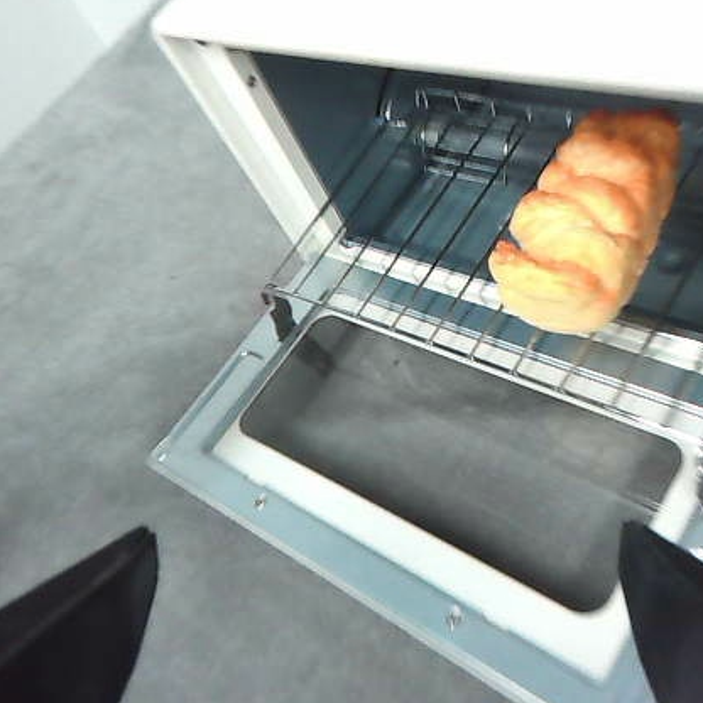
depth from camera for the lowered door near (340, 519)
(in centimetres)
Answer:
Approximately 36.7 centimetres
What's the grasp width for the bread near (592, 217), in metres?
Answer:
Approximately 0.055 metres
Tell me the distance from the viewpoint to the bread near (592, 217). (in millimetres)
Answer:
Approximately 307 millimetres
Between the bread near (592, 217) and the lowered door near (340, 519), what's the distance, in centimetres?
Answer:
Approximately 18.1 centimetres
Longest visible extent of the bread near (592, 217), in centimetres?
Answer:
Approximately 10.3 centimetres
